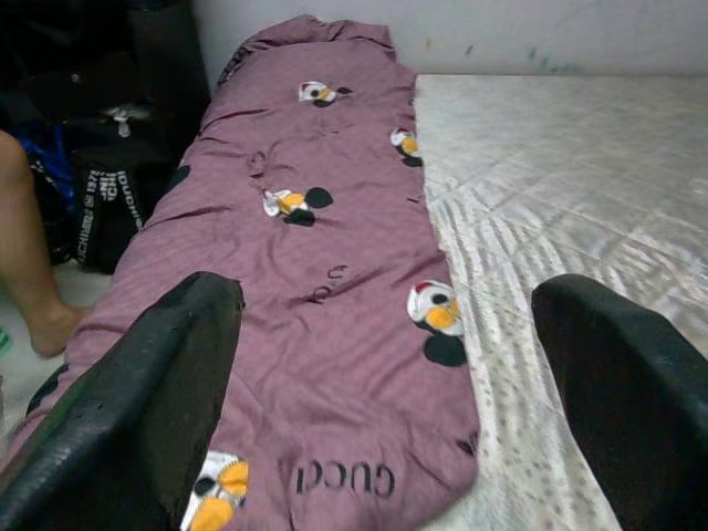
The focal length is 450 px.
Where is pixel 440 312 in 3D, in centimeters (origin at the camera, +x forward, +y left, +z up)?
(58.2, -11.5, -6.6)

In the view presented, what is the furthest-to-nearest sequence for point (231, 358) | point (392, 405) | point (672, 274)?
point (672, 274) → point (392, 405) → point (231, 358)

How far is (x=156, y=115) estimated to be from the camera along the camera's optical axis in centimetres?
109.7

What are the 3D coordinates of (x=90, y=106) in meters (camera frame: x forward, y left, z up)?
(1.076, 0.626, 0.371)

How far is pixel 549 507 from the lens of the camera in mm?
423

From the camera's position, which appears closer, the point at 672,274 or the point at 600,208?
the point at 672,274

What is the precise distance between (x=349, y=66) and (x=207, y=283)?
3.900 feet

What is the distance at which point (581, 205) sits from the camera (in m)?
0.80

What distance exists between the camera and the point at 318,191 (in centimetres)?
80.2

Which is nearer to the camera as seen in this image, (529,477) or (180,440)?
(180,440)

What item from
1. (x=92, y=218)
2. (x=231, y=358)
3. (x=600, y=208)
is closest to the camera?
(x=231, y=358)

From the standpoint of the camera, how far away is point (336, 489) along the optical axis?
1.227ft

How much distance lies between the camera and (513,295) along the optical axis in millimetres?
635

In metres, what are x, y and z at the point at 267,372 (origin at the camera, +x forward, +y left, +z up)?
(0.516, 0.097, -0.127)

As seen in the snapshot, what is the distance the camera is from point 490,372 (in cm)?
53.8

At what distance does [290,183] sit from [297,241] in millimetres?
172

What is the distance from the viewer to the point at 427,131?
103.6 cm

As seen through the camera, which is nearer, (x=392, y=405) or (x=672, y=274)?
(x=392, y=405)

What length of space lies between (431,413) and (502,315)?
20.1cm

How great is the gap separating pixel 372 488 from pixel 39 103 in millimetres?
1170

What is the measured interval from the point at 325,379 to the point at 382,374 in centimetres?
6.4

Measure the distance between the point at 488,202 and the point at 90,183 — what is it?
945mm

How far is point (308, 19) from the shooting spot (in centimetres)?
124.2
